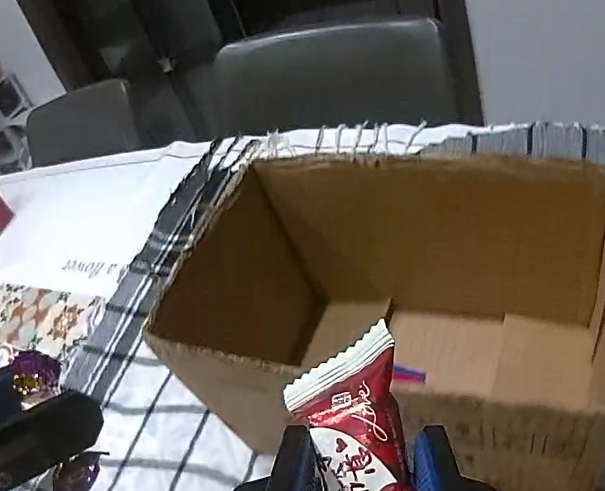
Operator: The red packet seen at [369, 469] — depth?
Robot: about 0.108m
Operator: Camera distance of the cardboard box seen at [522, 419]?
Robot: about 0.167m
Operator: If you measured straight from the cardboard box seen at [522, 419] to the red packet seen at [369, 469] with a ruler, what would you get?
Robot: about 0.089m
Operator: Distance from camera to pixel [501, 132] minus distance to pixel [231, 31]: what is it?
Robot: about -1.053m
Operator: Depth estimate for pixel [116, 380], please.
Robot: about 0.457m
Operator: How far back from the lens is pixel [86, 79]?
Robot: about 1.936m
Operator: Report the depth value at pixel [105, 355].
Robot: about 0.489m
